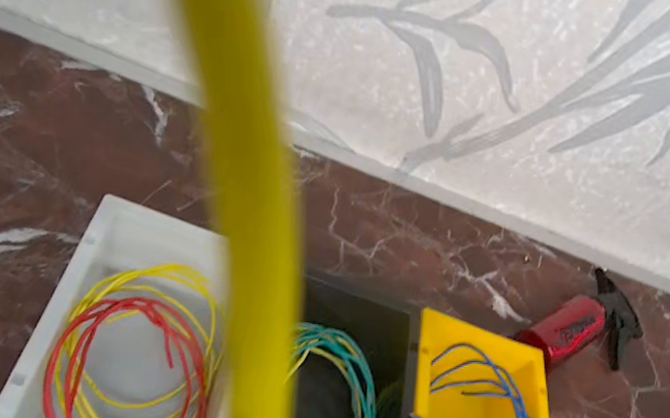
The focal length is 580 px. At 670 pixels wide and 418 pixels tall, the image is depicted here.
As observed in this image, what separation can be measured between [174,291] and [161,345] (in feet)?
0.137

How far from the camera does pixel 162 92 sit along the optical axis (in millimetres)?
582

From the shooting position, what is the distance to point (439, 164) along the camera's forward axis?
26.10 inches

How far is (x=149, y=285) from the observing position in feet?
1.419

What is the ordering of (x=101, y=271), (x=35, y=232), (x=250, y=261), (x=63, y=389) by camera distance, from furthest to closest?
(x=35, y=232) > (x=101, y=271) > (x=63, y=389) > (x=250, y=261)

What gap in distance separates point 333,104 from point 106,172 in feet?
0.741

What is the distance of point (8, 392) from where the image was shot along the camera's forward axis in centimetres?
33.8

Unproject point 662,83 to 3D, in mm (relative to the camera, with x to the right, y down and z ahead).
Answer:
(328, -117, 542)

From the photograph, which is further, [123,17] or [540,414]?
[123,17]

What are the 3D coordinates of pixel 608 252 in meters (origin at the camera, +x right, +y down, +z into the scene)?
(0.371, 0.055, 0.740)

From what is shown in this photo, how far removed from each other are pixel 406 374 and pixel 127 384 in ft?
0.646

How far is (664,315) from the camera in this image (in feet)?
2.261

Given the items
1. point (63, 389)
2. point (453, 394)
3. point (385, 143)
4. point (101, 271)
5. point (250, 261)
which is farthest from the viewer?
point (385, 143)

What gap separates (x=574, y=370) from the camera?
589 millimetres

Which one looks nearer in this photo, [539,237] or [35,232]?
[35,232]

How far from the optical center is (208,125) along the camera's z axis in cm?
6.9

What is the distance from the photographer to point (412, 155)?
656mm

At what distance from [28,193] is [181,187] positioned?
112 mm

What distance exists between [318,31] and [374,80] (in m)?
0.073

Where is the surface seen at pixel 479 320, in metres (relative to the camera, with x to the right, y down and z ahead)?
(0.150, 0.107, 0.577)

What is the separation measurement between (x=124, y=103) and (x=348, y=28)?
8.37 inches

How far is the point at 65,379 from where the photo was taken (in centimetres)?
37.2

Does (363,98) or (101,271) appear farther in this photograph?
(363,98)
